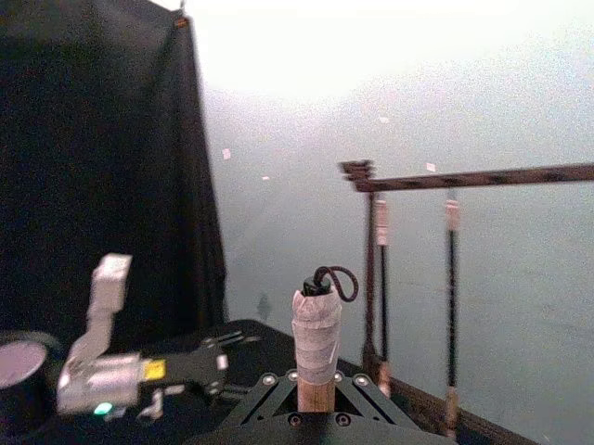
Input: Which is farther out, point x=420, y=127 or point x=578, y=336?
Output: Point x=420, y=127.
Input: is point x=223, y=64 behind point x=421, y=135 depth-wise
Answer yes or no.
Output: Yes.
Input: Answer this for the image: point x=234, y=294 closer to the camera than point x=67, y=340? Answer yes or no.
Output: No.
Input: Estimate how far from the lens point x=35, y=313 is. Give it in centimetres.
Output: Approximately 85.7 centimeters.
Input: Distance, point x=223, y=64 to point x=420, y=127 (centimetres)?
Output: Approximately 64.2 centimeters.
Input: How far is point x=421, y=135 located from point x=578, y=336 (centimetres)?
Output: Approximately 32.2 centimeters.
